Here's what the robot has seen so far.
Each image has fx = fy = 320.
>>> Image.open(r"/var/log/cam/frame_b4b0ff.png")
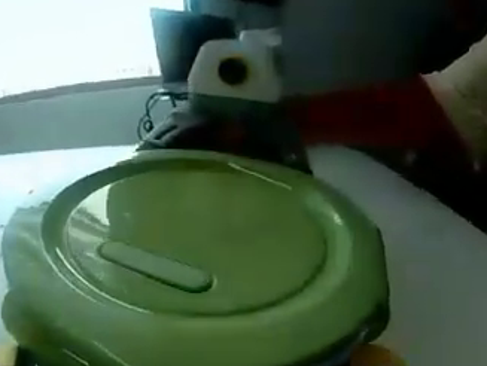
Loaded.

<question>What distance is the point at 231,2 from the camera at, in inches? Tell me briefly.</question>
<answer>Estimated at 38.6 inches.</answer>
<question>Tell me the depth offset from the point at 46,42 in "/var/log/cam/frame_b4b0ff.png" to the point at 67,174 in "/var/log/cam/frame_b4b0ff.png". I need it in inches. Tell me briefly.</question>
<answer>Looks like -22.7 inches.</answer>
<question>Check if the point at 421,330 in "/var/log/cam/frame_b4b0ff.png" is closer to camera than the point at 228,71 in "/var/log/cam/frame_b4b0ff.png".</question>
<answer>Yes</answer>
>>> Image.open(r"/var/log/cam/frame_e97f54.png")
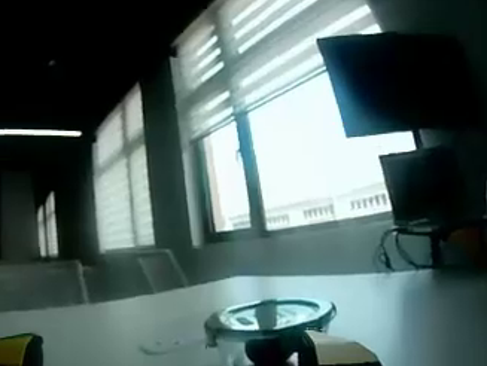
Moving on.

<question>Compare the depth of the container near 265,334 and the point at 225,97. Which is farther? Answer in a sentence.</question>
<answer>I'd go with the point at 225,97.</answer>
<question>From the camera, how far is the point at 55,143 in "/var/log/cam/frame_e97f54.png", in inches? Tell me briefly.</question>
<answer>Around 171.1 inches.</answer>
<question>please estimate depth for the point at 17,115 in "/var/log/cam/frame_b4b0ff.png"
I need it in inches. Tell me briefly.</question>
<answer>Looks like 43.6 inches.</answer>
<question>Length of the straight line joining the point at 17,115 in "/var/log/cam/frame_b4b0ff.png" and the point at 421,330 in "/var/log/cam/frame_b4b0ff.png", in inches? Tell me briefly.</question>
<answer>~59.2 inches</answer>
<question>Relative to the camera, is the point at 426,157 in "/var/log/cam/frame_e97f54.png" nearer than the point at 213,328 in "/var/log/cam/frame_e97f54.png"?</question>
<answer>No</answer>
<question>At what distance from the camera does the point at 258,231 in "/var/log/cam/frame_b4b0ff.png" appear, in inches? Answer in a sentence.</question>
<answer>It's roughly 5.0 inches from the lens.</answer>
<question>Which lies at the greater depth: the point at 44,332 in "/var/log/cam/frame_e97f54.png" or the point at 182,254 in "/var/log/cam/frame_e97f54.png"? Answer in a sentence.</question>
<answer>It's the point at 182,254 in "/var/log/cam/frame_e97f54.png".</answer>
